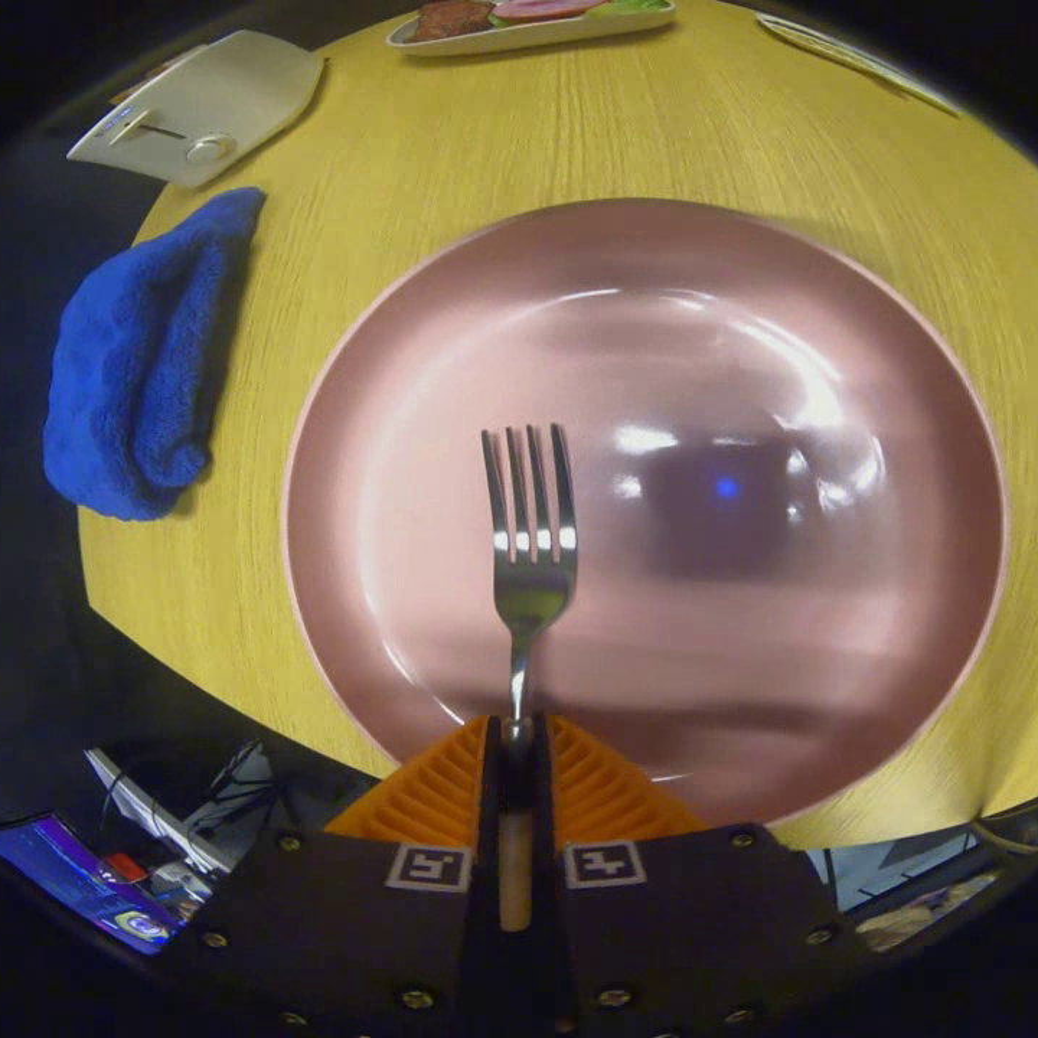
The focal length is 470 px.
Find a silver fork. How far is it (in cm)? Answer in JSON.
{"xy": [538, 549], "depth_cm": 13.2}
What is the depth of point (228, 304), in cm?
16.4
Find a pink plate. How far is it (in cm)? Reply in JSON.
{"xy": [761, 646], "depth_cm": 11.5}
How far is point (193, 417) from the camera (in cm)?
16.5
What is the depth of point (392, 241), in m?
0.142
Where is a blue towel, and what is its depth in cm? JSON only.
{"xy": [172, 293], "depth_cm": 13.3}
